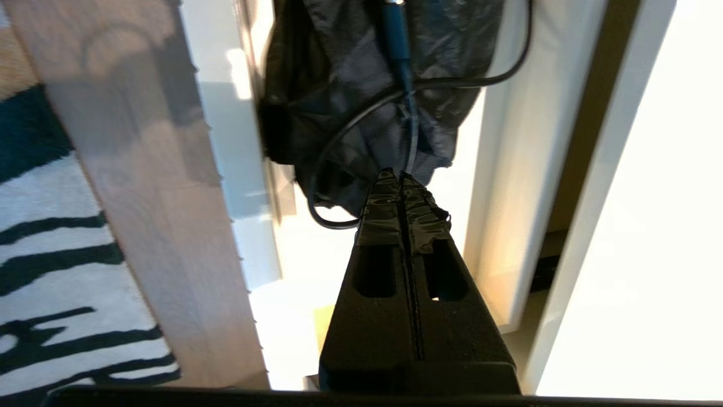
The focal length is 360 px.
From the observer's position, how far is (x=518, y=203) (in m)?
0.299

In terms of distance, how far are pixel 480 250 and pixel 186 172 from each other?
0.445m

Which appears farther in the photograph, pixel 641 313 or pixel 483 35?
pixel 641 313

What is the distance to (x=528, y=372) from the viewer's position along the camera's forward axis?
0.300 meters

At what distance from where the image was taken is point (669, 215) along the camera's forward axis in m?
0.222

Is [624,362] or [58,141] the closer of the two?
[624,362]

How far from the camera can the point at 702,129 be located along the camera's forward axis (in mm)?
192

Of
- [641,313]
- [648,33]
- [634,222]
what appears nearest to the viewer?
[648,33]

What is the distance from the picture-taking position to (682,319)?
0.295m

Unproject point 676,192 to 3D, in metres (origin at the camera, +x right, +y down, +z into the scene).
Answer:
(0.187, -0.008, 0.213)

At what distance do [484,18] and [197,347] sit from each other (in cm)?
77.1

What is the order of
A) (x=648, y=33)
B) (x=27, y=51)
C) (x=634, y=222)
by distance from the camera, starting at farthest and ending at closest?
(x=27, y=51)
(x=634, y=222)
(x=648, y=33)

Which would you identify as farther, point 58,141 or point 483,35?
point 58,141

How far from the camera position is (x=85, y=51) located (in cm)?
45.5

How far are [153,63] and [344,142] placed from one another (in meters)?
0.426

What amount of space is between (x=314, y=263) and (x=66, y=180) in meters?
0.433

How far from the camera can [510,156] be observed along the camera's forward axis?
302 millimetres

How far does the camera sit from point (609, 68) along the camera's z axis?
211 mm

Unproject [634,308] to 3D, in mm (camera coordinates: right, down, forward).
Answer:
(203, 77, 268)

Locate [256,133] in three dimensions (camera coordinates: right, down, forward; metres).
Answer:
(-0.042, -0.029, 0.146)

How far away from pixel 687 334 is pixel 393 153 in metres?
0.322

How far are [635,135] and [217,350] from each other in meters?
0.792

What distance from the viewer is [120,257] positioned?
59.7 centimetres
